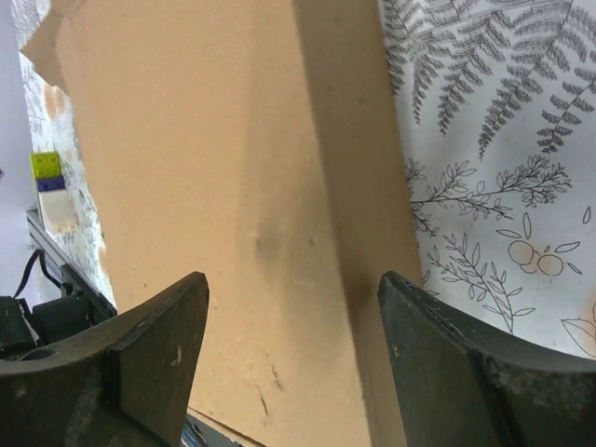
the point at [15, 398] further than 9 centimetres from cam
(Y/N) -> N
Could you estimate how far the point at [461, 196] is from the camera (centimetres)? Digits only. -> 16.5
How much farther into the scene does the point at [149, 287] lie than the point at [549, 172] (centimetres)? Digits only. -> 11.0
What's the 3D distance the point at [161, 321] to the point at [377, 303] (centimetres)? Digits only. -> 8.0
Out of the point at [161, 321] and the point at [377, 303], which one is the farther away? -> point at [377, 303]
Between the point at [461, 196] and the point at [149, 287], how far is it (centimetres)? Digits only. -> 18.9
